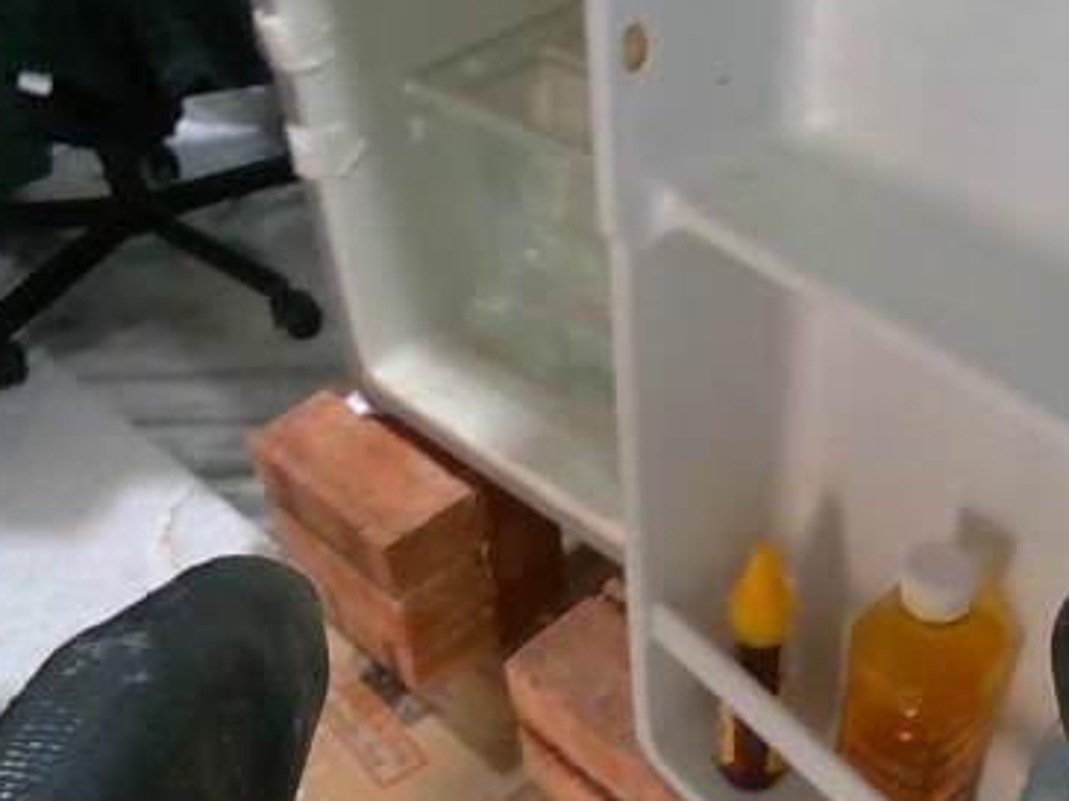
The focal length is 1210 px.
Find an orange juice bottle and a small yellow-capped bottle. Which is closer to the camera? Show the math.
Orange juice bottle: at (911, 734), depth ≈ 49.7 cm
Small yellow-capped bottle: at (756, 673), depth ≈ 56.1 cm
Compare the depths: 49.7 < 56.1
Closer to the camera: orange juice bottle
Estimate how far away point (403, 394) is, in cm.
94.8
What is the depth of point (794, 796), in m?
0.613
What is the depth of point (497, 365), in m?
0.960
